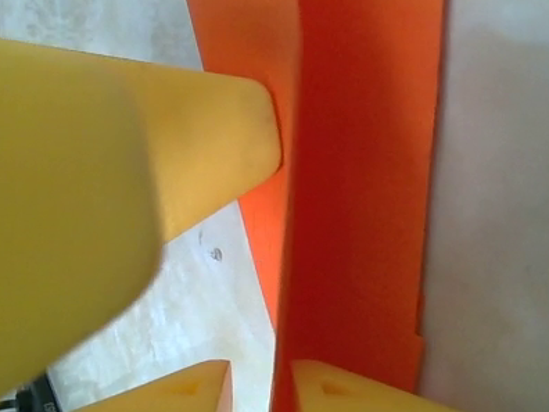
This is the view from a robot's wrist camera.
### How far forward until the jaws are level with the paper at (370, 118)?
0.5 in

### As seen by the hand camera, should the hand move up or down to line up on the paper at (370, 118)?
[A] down
[B] up
[B] up

### Is the paper at (370, 118) on the left or right of the gripper as seen in the photo?
[A] right
[B] left
[A] right

